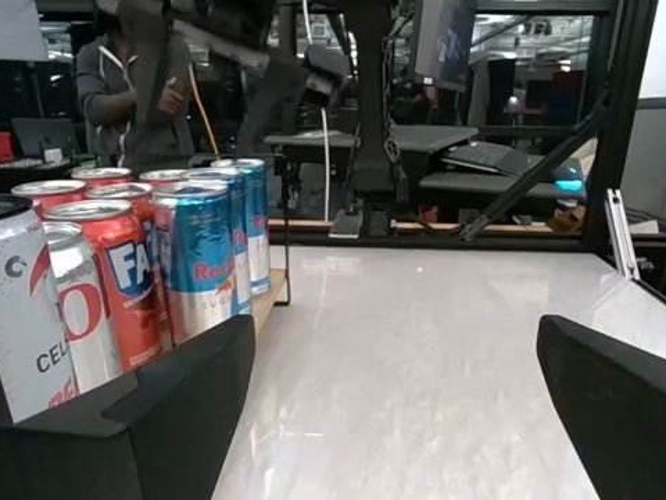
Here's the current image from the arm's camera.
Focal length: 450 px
Which sits closer to the camera, the spot at pixel 637,440 or the spot at pixel 104,246, in this frame?
The spot at pixel 637,440

Is the spot at pixel 121,260 further back in the scene than the spot at pixel 380,167?
No

What is the distance between the camera and the spot at pixel 275,449?
32.3 centimetres

Relative to the camera, is the spot at pixel 545,428 nearer than the spot at pixel 67,229?
No

I'd like to know the distance between the spot at pixel 545,428 and the spot at pixel 275,449.
20.6 centimetres

What is the distance between the spot at pixel 380,167 and the spot at pixel 67,229, measured point to point?
50.9 centimetres

